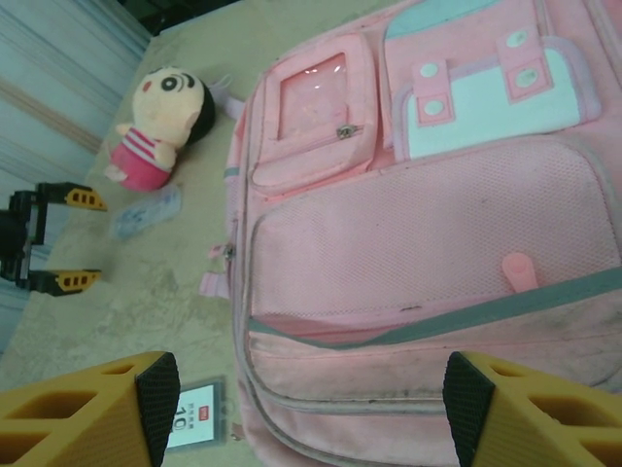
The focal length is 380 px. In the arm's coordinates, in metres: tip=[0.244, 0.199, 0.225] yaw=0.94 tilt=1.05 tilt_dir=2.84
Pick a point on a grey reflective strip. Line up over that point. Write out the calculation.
Grey reflective strip: pixel (567, 292)
Where the gripper would land: (432, 402)
Error right in the picture ≈ 0.068 m
Error up in the picture ≈ 0.043 m
Picture right, in the arm's axes = (cos(yaw), sin(yaw)) = (cos(0.94), sin(0.94)) = (0.590, 0.808)
Picture up, in the arm's axes = (-sin(yaw), cos(yaw)) = (-0.808, 0.590)
Move = error right × picture right + error up × picture up = 0.068 × (0.590, 0.808) + 0.043 × (-0.808, 0.590) = (0.005, 0.080) m
New position = tip + move = (0.244, 0.199) + (0.005, 0.080) = (0.249, 0.279) m
Length of the move = √(0.005² + 0.080²) = 0.080 m
Lined up before moving (within 0.02 m)? 0.080 ≥ 0.02, so no
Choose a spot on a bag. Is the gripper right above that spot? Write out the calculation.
Bag: pixel (424, 170)
Where the gripper would land: (432, 402)
Error right in the picture ≈ 0.013 m, ignoring height (the point only appears left of the landing spot because of the viewpoint)
Error up in the picture ≈ 0.137 m
Picture right, in the arm's axes = (cos(yaw), sin(yaw)) = (cos(0.94), sin(0.94)) = (0.590, 0.808)
Picture up, in the arm's axes = (-sin(yaw), cos(yaw)) = (-0.808, 0.590)
Move = error right × picture right + error up × picture up = 0.013 × (0.590, 0.808) + 0.137 × (-0.808, 0.590) = (-0.103, 0.091) m
New position = tip + move = (0.244, 0.199) + (-0.103, 0.091) = (0.141, 0.290) m
Length of the move = √((-0.103)² + 0.091²) = 0.137 m
Lined up (within 0.02 m)? 0.137 ≥ 0.02, so no
